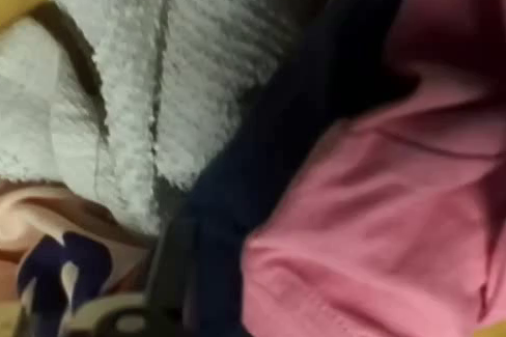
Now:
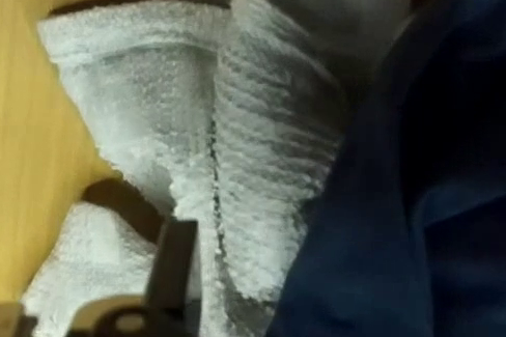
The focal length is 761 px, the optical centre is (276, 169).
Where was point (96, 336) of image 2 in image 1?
on the gripper
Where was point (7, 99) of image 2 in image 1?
out of view
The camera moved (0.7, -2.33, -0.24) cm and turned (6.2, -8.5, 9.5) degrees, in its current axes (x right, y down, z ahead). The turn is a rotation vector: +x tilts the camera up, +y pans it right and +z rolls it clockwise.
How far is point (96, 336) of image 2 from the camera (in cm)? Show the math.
Same point in image 1: it moves with the camera, so can't triangulate
Estimated depth ≈ 11.0 cm
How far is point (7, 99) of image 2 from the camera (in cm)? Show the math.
Same point in image 1: out of view, so can't triangulate
Estimated depth ≈ 25.6 cm
